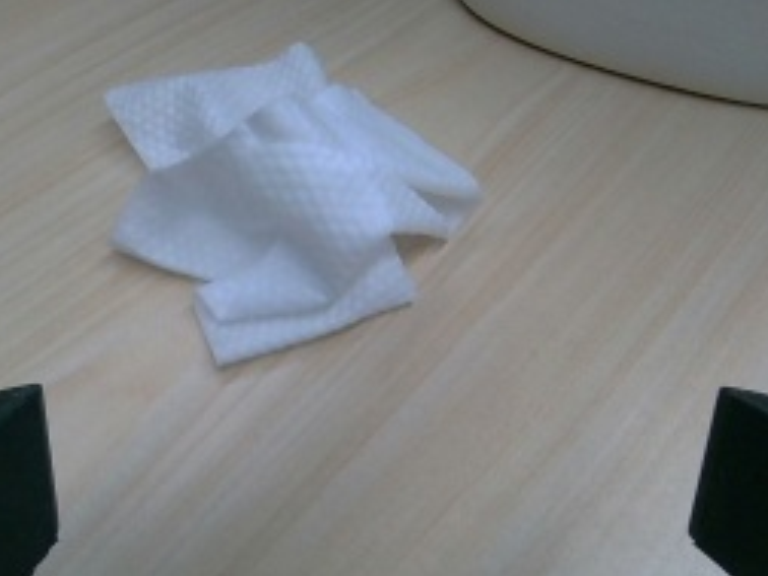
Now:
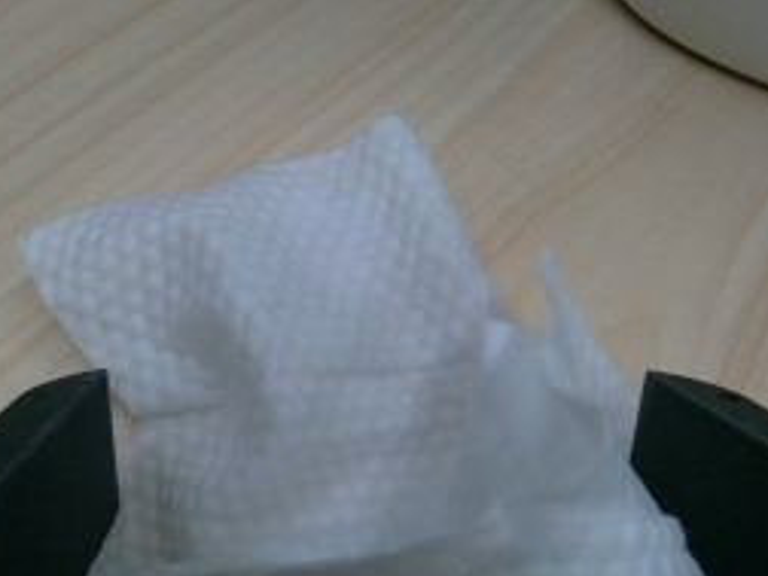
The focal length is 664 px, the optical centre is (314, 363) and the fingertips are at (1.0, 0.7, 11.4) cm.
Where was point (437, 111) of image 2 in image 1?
[339, 53]
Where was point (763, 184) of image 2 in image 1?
[520, 94]
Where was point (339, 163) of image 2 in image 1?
[272, 67]
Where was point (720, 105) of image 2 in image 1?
[507, 55]
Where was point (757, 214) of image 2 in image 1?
[513, 108]
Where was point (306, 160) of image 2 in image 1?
[255, 66]
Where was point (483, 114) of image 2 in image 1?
[365, 55]
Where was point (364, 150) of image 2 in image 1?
[285, 61]
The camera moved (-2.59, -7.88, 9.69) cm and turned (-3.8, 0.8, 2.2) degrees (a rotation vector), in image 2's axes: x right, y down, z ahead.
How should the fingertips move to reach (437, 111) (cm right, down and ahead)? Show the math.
In image 1: (339, 53)
Lens distortion: small
With the camera's turn undone = (339, 53) rotated by (3.8, -0.8, -2.2) degrees = (317, -3)
Disparity in x = 317 - 437 = -120 px
Pixels from centre = 317 - 314 = 3 px
Depth = (focal length * move right - pixels from centre * move ahead) / disparity = (664 * (-2.59) - 3 * 9.69) / (-120) = (-1719.76 - 29.07) / (-120) = -1748.83 / (-120) = 14.6 cm
Right of the camera = (x - centre x) * depth / focal length = (437 - 314) * 14.6 / 664 = 2.7 cm
Down from the camera = (y - centre y) * depth / focal length = (111 - 363) * 14.6 / 664 = -5.5 cm
Offset = (right, down, depth) - fingertips = (2.7, -5.5, 14.6) - (1.0, 0.7, 11.4) = (1.7, -6.2, 3.2) cm
Between the fingers? no
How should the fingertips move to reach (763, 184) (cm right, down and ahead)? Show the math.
In image 1: (520, 94)
Lens distortion: small
With the camera's turn undone = (520, 94) rotated by (3.8, -0.8, -2.2) degrees = (504, 35)
Disparity in x = 504 - 763 = -259 px
Pixels from centre = 504 - 314 = 190 px
Depth = (focal length * move right - pixels from centre * move ahead) / disparity = (664 * (-2.59) - 190 * 9.69) / (-259) = (-1719.76 - 1841.1) / (-259) = -3560.86 / (-259) = 13.7 cm
Right of the camera = (x - centre x) * depth / focal length = (763 - 314) * 13.7 / 664 = 9.3 cm
Down from the camera = (y - centre y) * depth / focal length = (184 - 363) * 13.7 / 664 = -3.7 cm
Offset = (right, down, depth) - fingertips = (9.3, -3.7, 13.7) - (1.0, 0.7, 11.4) = (8.3, -4.4, 2.3) cm
Between the fingers? no
